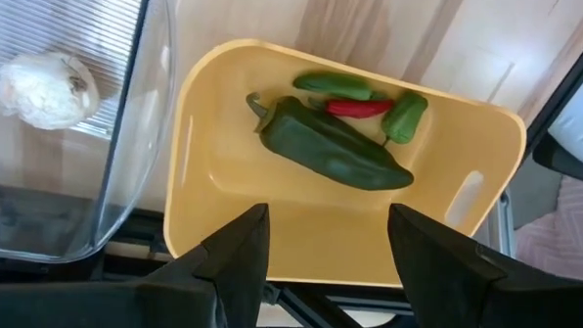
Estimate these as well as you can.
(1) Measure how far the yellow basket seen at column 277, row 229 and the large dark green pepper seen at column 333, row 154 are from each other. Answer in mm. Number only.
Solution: 74
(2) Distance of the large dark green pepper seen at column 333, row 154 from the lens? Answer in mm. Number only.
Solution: 222
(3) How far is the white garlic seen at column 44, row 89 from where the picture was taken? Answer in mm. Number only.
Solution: 168
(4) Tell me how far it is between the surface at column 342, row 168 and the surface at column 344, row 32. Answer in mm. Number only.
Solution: 95
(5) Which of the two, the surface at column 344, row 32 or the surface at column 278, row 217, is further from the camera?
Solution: surface at column 278, row 217
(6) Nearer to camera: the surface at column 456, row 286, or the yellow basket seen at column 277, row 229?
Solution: surface at column 456, row 286
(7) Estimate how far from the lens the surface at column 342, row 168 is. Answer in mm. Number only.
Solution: 230
